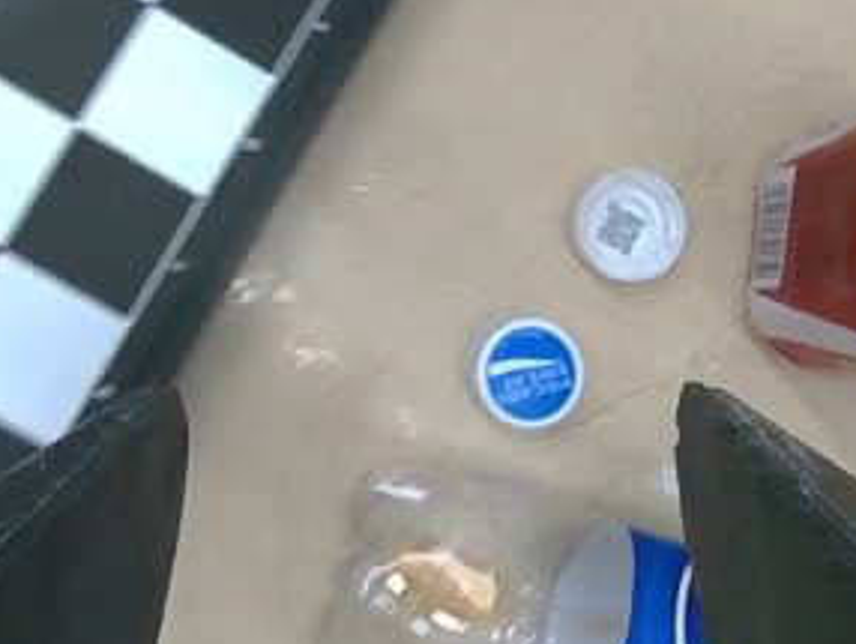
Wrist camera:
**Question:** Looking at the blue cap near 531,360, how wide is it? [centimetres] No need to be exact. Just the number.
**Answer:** 3

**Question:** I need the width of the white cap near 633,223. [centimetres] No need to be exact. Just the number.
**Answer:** 3

